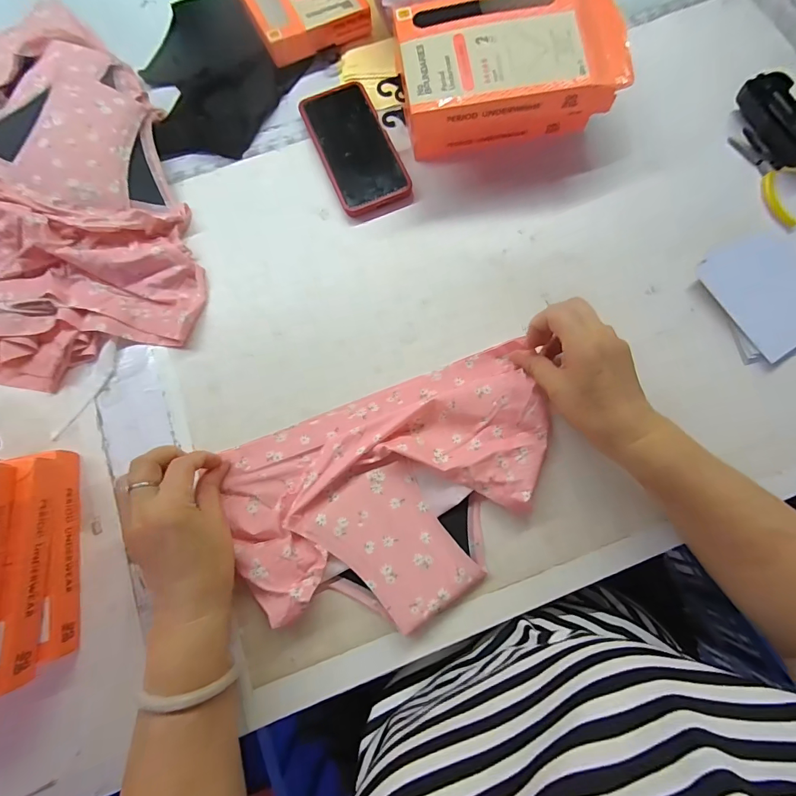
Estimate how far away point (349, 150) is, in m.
0.44
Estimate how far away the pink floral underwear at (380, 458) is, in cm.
35.2
